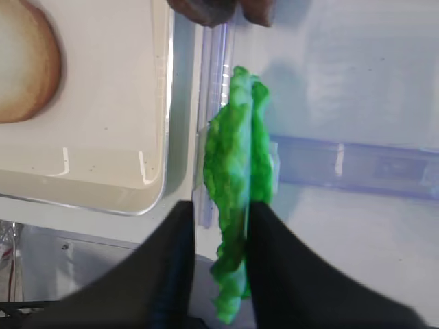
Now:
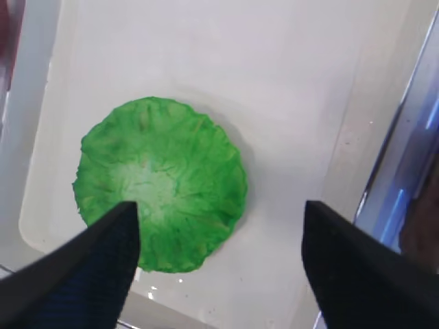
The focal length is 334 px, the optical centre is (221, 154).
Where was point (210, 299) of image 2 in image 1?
[86, 157]
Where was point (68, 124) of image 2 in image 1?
out of view
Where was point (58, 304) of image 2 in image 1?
on the gripper
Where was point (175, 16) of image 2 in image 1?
out of view
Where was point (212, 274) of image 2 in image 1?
[80, 132]
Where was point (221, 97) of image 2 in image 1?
out of view
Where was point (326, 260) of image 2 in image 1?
on the gripper
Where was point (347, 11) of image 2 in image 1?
out of view
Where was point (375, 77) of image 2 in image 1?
out of view
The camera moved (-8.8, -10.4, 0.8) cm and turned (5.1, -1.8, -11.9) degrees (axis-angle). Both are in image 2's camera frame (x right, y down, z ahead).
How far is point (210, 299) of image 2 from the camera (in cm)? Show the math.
In image 1: (86, 157)
Lens distortion: small
With the camera's turn undone = (86, 157) rotated by (-5.1, 1.8, 11.9) degrees = (97, 160)
Parallax in y = 160 - 299 = -139 px
Pixels from centre = 160 - 154 = 6 px
Depth = (focal length * move down - pixels from centre * move ahead) / parallax = (334 * (-10.4) - 6 * 0.8) / (-139) = (-3473.6 - 4.8) / (-139) = -3478.4 / (-139) = 25.0 cm
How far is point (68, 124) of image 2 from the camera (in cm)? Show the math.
In image 1: out of view, so can't triangulate
Depth by eye ≈ 26.8 cm
